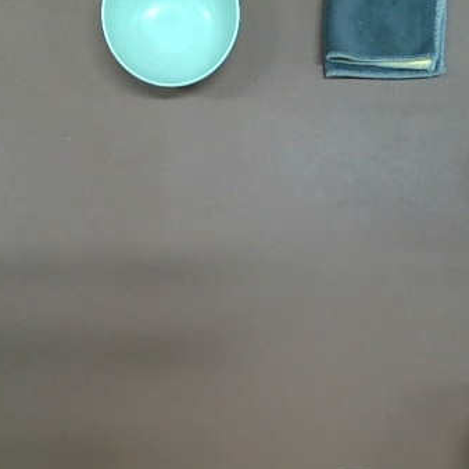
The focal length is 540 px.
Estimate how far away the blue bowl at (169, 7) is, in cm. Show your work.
Actual size ≈ 13.7 cm
Edge pixels: (101, 20), (239, 20)
Apparent size = 239 − 101 = 138 px
Distance = focal length × actual size / apparent size = 540 × 13.7 / 138 = 53.6 cm
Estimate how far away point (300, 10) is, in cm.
55.8
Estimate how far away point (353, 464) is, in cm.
63.2
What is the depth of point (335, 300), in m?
0.603
